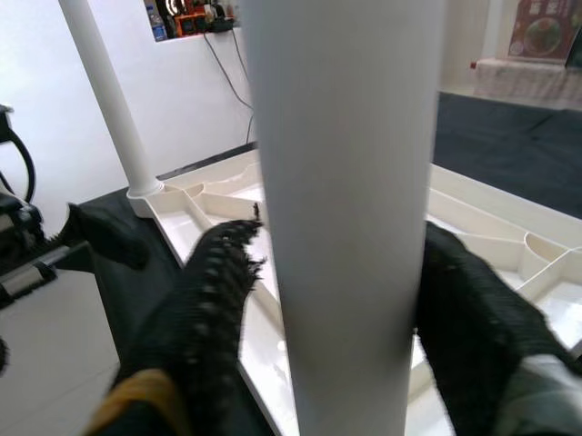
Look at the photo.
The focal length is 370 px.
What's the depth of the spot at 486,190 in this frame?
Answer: The spot at 486,190 is at a depth of 38.7 cm.
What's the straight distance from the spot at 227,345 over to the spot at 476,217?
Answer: The spot at 476,217 lies at a distance from the spot at 227,345 of about 36.0 cm.
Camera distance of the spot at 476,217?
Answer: The distance between the lens and the spot at 476,217 is 37.0 cm.
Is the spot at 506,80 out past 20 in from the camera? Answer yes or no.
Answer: Yes
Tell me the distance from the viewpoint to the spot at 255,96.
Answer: Measured from the camera, the spot at 255,96 is 6.5 cm away.
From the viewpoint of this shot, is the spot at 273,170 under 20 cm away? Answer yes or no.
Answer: Yes
